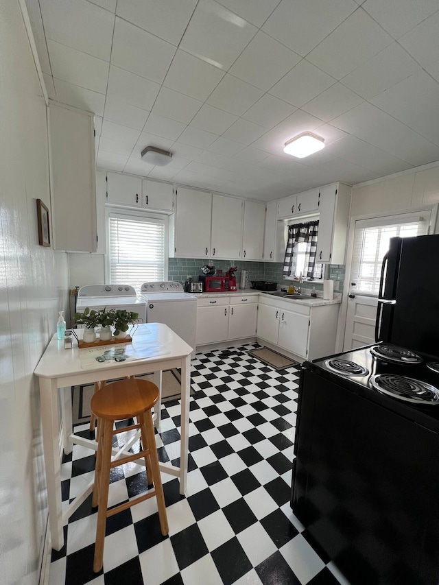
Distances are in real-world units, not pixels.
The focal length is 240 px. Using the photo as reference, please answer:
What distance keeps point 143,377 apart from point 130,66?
267 cm

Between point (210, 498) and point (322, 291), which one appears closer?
point (210, 498)

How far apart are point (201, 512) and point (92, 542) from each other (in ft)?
1.75

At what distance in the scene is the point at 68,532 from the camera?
1191mm

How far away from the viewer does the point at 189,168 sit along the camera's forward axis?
2.90m

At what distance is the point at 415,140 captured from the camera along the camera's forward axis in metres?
2.08

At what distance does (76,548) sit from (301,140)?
3.02 m

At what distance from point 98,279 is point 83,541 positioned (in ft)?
8.87

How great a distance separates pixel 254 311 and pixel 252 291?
0.38 m

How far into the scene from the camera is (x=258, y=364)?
3.29 meters

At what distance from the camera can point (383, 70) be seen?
1.37m

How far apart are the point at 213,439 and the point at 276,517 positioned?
2.18ft

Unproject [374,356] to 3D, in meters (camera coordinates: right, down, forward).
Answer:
(0.86, 0.35, 1.33)

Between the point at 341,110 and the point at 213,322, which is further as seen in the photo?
the point at 213,322

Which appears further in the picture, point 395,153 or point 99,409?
point 395,153

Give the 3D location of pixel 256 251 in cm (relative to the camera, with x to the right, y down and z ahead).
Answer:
(66, -74, 430)

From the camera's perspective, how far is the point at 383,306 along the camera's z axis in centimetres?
203

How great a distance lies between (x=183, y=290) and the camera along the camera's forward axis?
3740mm

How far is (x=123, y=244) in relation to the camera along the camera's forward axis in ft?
11.4

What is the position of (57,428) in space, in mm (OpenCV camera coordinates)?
(-726, 608, 1075)

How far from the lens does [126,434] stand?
74.2 inches

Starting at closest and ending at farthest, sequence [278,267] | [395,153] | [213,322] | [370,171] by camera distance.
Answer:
[395,153] → [370,171] → [213,322] → [278,267]

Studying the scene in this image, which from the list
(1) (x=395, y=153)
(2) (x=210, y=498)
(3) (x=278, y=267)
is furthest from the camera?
(3) (x=278, y=267)
